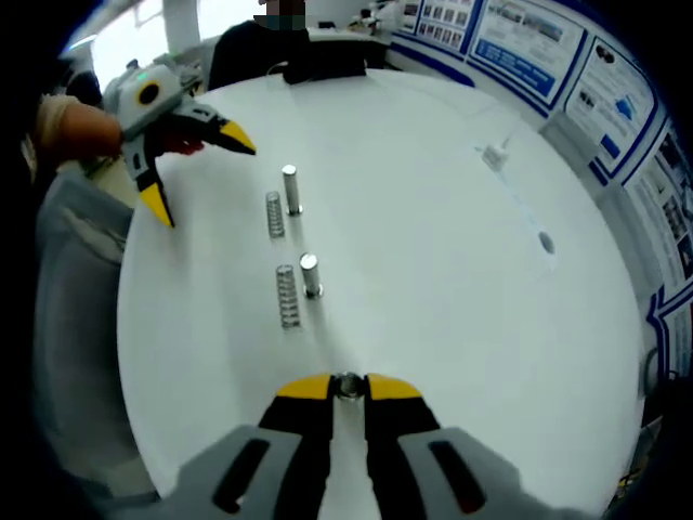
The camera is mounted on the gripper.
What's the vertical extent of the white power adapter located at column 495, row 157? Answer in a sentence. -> It's 1.5 inches tall.
